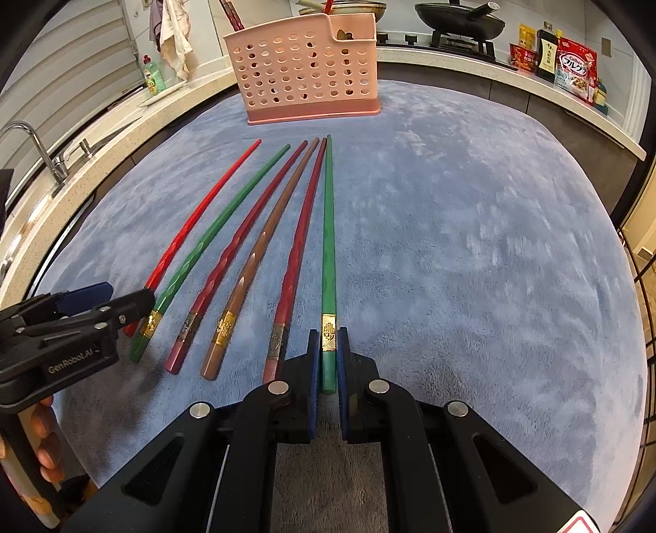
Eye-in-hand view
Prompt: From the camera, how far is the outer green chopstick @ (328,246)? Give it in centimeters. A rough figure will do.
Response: 16

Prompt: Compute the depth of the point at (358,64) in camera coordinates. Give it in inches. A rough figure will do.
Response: 9

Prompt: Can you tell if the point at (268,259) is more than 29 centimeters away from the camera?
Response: no

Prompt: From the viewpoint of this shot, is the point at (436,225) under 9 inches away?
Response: yes

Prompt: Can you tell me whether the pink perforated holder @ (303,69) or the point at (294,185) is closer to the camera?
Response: point at (294,185)

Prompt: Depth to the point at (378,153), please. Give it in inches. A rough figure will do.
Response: 9

